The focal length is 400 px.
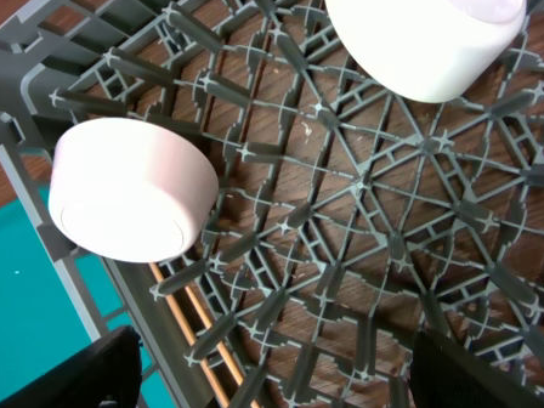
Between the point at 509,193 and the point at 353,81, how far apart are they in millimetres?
142

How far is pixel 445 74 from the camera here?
21.3cm

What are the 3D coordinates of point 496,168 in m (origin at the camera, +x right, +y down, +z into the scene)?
(0.163, -0.026, 0.285)

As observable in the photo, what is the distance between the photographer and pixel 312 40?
0.307 metres

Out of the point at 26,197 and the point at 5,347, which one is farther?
the point at 5,347

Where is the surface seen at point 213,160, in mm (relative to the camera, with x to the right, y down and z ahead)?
(-52, -38, 348)

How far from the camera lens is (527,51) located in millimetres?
261

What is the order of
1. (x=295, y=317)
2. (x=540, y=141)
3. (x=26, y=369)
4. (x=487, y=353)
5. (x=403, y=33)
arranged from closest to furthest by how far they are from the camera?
(x=403, y=33) → (x=540, y=141) → (x=487, y=353) → (x=295, y=317) → (x=26, y=369)

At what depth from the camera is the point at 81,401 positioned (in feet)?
0.228

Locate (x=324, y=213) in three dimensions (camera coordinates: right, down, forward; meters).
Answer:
(0.043, 0.007, 0.324)

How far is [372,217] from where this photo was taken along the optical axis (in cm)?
31.2

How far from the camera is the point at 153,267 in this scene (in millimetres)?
356

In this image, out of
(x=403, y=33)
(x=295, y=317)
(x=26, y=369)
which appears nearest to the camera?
(x=403, y=33)

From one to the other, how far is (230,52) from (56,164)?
166 millimetres

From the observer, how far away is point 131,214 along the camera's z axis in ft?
0.836

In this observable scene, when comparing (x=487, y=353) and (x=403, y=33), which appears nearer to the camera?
(x=403, y=33)

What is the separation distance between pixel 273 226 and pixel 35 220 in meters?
0.180

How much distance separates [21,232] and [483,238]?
1.442 feet

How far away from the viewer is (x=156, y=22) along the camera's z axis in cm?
33.7

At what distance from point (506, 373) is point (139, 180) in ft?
0.978

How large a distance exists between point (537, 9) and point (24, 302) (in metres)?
0.526

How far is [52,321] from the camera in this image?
41.3cm

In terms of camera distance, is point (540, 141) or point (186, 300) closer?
point (540, 141)
